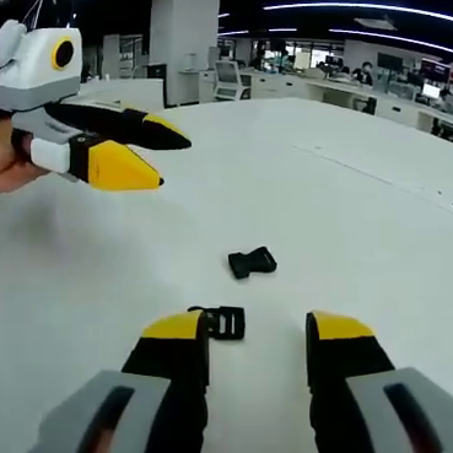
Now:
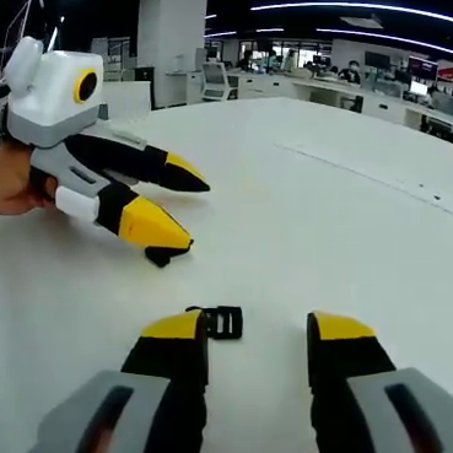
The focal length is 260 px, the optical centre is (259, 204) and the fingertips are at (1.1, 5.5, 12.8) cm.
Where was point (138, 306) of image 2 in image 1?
[141, 307]
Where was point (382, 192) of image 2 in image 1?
[394, 196]
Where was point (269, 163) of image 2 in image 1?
[281, 164]
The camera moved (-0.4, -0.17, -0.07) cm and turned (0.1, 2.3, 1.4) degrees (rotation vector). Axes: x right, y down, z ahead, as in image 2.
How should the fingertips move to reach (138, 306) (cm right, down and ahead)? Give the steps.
Same point in image 1: (141, 307)
Lens distortion: too large to triangulate
Depth by eye ≈ 13.7 cm
Right of the camera ≈ -7.4 cm
Down from the camera ≈ 6.2 cm
Offset = (right, down, depth) − fingertips = (-7.4, 6.2, 13.7) − (1.1, 5.5, 12.8) = (-8.5, 0.7, 0.9) cm
Between the fingers? no
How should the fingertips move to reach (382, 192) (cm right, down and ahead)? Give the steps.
Same point in image 1: (394, 196)
Lens distortion: too large to triangulate
Depth by eye ≈ 29.1 cm
Right of the camera ≈ 14.9 cm
Down from the camera ≈ -1.5 cm
Offset = (right, down, depth) − fingertips = (14.9, -1.5, 29.1) − (1.1, 5.5, 12.8) = (13.8, -7.0, 16.3) cm
Between the fingers? no
